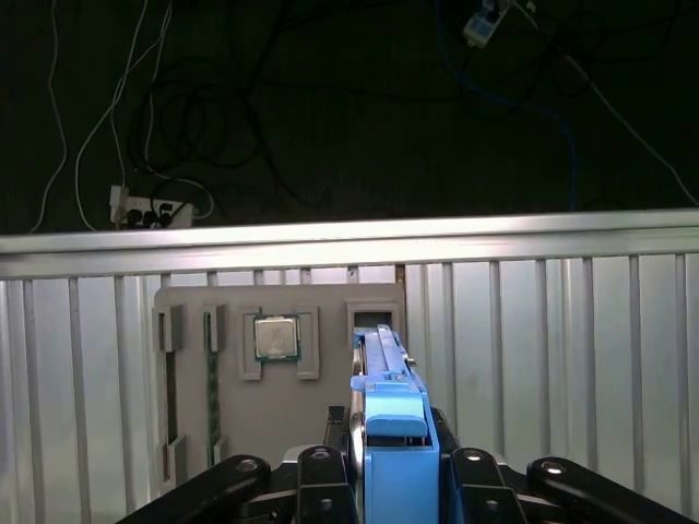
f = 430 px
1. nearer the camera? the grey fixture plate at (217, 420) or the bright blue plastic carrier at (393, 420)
bright blue plastic carrier
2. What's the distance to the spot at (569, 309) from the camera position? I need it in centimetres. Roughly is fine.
37
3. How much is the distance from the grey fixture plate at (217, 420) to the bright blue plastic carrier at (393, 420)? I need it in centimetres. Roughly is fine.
28
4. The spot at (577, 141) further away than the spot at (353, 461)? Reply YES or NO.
YES.
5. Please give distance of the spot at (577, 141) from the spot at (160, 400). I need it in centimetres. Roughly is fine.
126
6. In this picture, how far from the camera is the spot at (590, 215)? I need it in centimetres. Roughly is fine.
36
